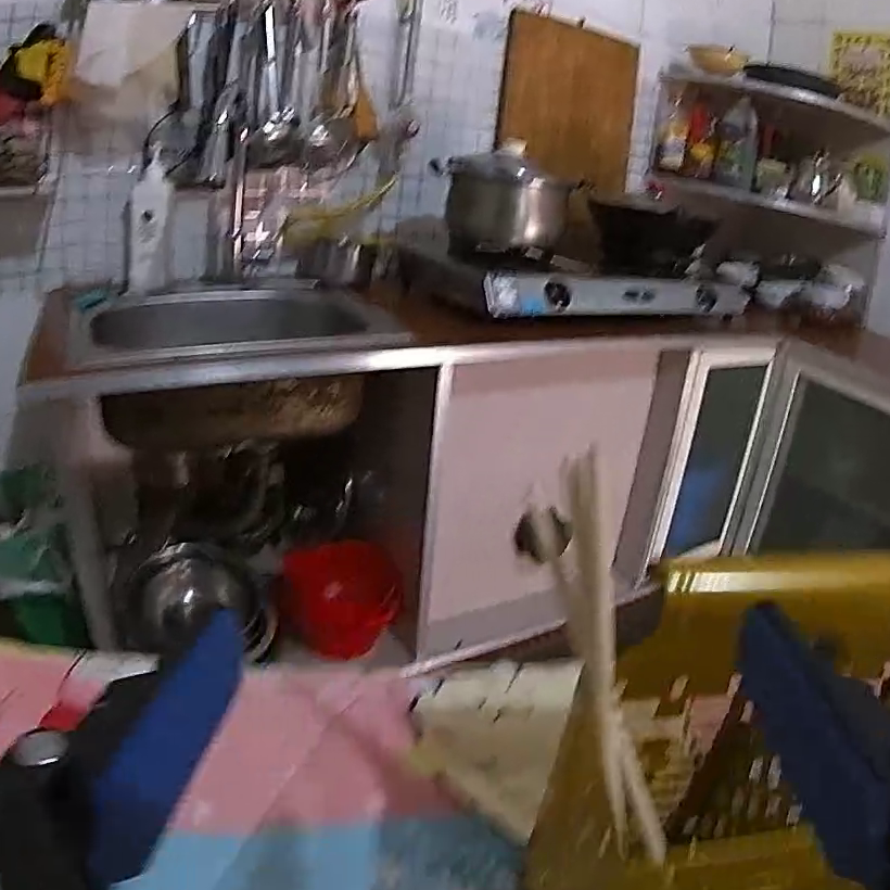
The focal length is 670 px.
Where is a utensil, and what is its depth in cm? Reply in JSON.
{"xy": [500, 203], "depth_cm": 118.1}
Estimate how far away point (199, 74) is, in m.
1.078
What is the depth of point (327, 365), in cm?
89.7
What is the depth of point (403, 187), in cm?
144.0
